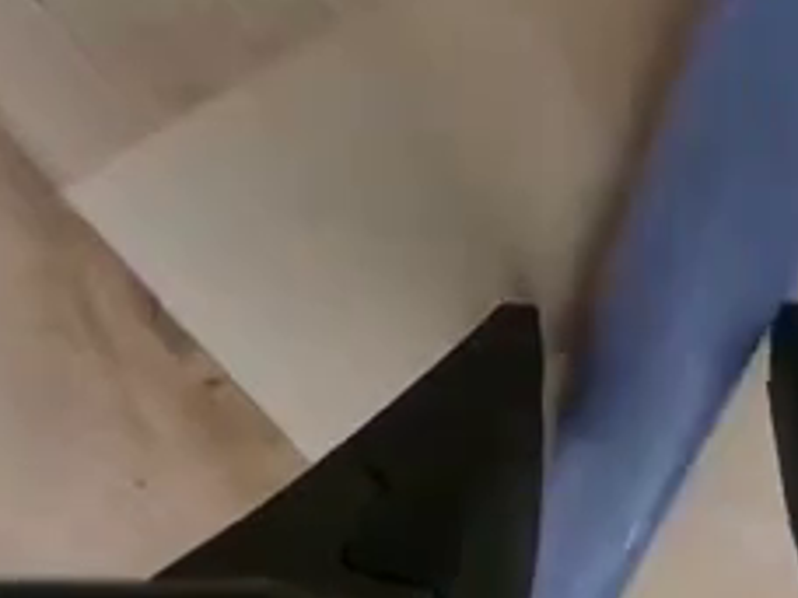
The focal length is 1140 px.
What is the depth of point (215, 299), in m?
0.108
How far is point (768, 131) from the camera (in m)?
0.095
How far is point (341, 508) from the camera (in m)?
0.065
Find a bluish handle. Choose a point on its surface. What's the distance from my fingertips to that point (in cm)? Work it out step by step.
Where the fingertips would meet: at (675, 342), depth ≈ 10.9 cm
Bluish handle: at (733, 215), depth ≈ 9.9 cm
Ahead = object depth − fingertip depth = 9.9 − 10.9 = -1.0 cm
Right of the fingertips ≈ 0.4 cm
Down from the fingertips ≈ -1.3 cm
Straight-line distance = √(ahead² + right² + down²) = √((-1.0)² + 0.4² + (-1.3)²) = 1.7 cm
